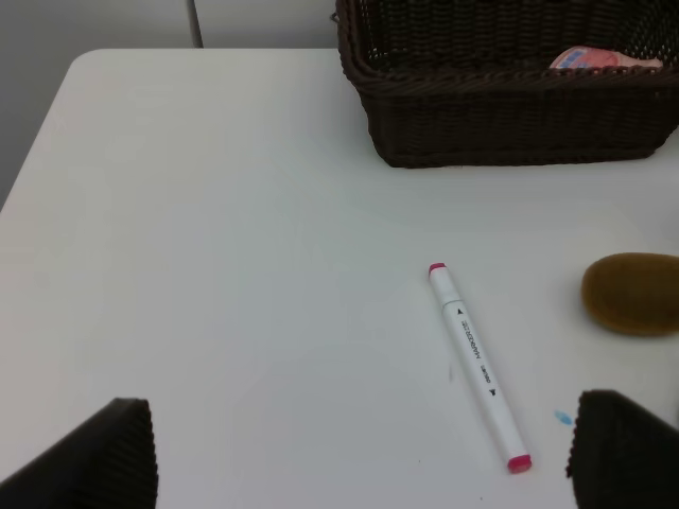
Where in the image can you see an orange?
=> This image doesn't seem to have an orange in it.
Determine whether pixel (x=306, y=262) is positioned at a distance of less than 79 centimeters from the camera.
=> Yes.
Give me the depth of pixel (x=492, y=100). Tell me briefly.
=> Pixel (x=492, y=100) sits about 48.4 centimeters away.
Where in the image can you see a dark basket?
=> (x=509, y=127)
